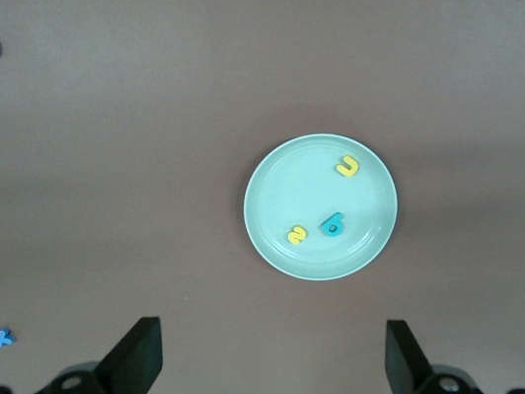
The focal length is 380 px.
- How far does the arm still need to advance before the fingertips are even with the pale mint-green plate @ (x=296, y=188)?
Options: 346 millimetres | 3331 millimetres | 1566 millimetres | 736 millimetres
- 346 millimetres
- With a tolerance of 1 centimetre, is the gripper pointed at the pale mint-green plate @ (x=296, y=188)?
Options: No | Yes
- No
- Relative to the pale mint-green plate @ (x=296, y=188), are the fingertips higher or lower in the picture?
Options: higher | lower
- lower
